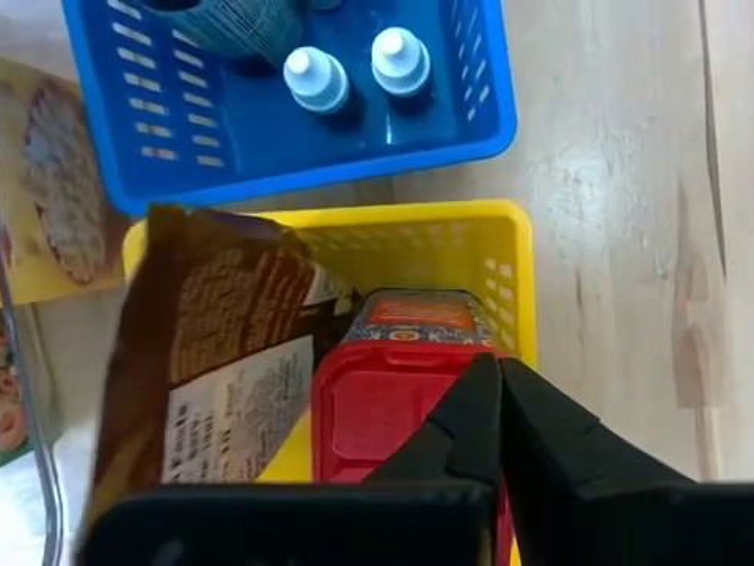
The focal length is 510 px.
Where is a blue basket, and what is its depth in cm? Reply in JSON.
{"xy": [307, 150], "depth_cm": 18.7}
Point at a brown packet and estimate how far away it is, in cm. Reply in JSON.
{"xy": [212, 346], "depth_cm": 9.7}
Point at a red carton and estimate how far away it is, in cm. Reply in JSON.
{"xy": [391, 415], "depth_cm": 10.6}
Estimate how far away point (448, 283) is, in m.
0.171
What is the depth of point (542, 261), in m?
0.190
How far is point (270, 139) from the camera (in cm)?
18.7
